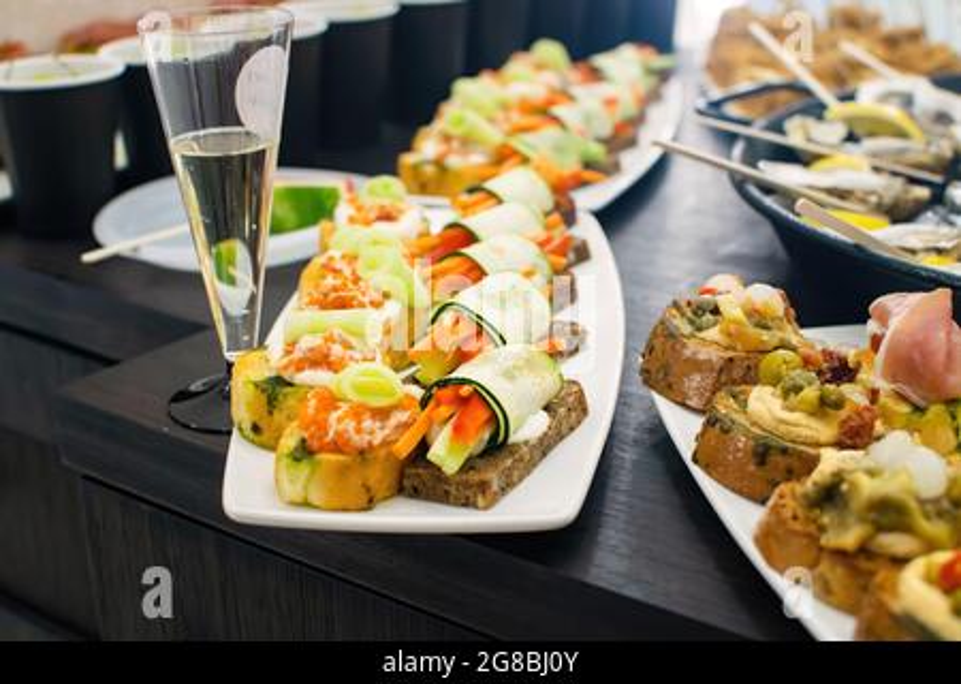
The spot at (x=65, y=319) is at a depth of 96.0 cm.
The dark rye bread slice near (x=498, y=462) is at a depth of 67.5 cm.
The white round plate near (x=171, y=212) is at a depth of 102.0 cm.
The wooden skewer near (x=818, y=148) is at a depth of 100.4 cm.
